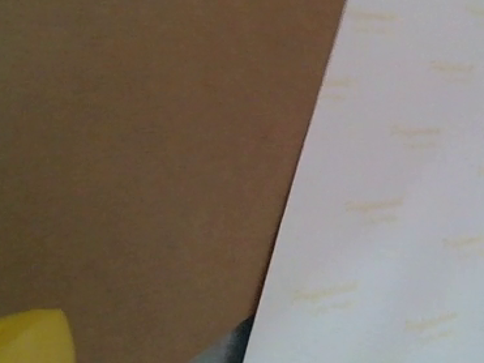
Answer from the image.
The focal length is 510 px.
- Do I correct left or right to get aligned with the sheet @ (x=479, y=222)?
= right
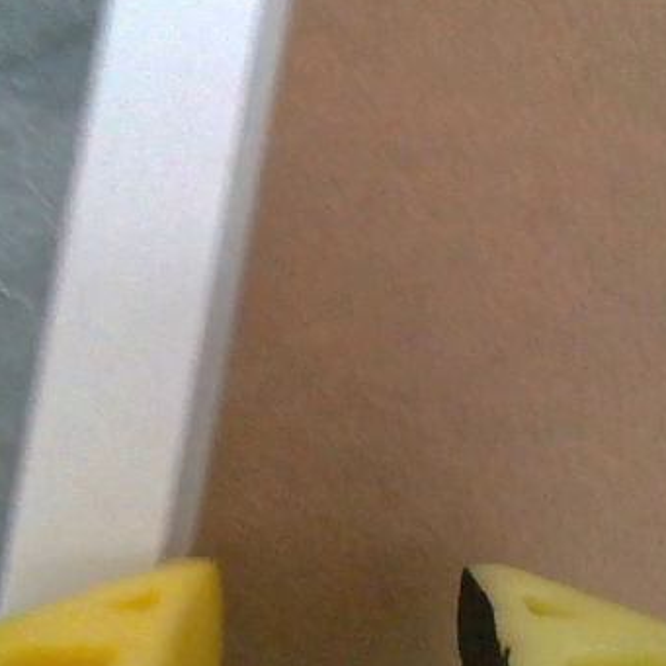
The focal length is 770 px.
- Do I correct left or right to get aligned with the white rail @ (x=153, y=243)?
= left
